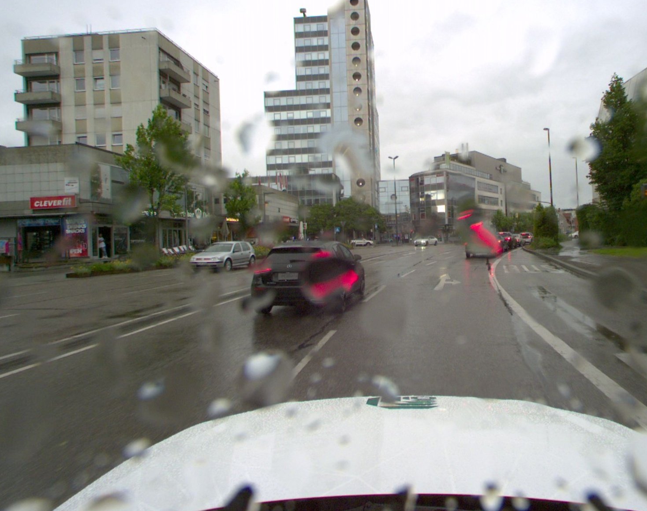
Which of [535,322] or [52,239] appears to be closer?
[535,322]

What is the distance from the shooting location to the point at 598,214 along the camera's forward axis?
107 ft

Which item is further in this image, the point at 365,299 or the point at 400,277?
the point at 400,277

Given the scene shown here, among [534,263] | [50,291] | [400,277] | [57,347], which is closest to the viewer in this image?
[57,347]

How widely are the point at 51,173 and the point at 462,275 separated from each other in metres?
29.1

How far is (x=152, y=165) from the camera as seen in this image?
31263 millimetres

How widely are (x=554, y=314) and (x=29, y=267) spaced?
1123 inches

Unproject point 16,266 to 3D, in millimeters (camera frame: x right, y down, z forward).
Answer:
(-16801, 525, 27540)

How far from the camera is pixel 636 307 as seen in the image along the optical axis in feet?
23.9

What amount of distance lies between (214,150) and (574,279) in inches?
2151

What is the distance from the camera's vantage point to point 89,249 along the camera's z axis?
32.5m

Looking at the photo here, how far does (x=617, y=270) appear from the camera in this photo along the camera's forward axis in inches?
498

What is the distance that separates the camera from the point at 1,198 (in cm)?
3259

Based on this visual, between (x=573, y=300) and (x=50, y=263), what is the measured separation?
99.0 ft

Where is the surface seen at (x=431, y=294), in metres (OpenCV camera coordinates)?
(2.61, 0.91, 9.92)

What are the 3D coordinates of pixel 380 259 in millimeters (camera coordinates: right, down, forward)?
(3502, 207, 24848)

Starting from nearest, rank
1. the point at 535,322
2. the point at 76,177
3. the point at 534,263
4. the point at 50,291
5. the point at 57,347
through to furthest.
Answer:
the point at 535,322 < the point at 57,347 < the point at 50,291 < the point at 534,263 < the point at 76,177

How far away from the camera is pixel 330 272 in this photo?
7.81 meters

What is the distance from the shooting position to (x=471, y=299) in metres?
9.07

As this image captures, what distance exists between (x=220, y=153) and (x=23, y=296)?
164 feet

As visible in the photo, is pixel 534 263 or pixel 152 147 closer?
pixel 534 263

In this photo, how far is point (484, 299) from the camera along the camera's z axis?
352 inches

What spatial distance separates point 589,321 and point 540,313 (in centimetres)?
94
